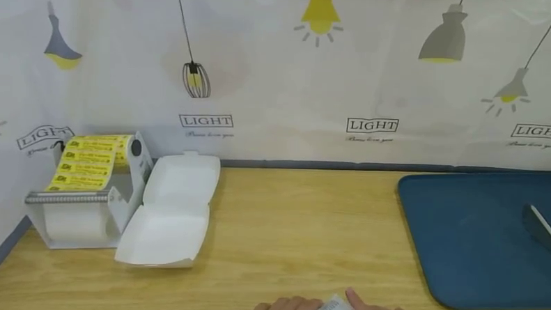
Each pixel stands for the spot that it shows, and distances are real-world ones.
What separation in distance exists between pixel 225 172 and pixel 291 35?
323mm

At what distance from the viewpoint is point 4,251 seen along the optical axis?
0.58 m

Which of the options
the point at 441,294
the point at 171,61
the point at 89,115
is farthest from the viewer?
the point at 89,115

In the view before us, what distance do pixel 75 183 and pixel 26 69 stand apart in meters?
0.19

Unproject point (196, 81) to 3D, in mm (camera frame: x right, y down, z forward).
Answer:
(-126, -130, 565)

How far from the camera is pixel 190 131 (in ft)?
2.14

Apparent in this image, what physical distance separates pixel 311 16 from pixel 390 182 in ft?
1.18

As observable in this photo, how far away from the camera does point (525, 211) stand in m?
0.55

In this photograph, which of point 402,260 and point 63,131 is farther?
point 63,131

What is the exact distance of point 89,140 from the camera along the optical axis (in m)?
0.59

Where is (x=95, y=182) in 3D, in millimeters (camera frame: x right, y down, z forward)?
(-276, 47, 560)

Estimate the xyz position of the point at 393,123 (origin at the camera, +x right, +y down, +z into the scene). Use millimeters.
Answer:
(208, -61, 602)

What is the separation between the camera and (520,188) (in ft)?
2.03

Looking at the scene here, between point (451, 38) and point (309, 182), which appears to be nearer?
point (451, 38)

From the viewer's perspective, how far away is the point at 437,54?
0.50m

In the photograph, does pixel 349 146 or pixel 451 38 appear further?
pixel 349 146

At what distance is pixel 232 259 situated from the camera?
552 millimetres

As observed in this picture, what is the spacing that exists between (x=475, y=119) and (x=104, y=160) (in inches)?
24.33

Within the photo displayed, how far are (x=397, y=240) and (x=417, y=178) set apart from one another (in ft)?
0.51

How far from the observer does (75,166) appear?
576mm

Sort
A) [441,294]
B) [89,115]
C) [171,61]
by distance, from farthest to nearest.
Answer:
1. [89,115]
2. [171,61]
3. [441,294]

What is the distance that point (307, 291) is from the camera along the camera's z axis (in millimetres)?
499

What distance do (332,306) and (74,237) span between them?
1.333 feet
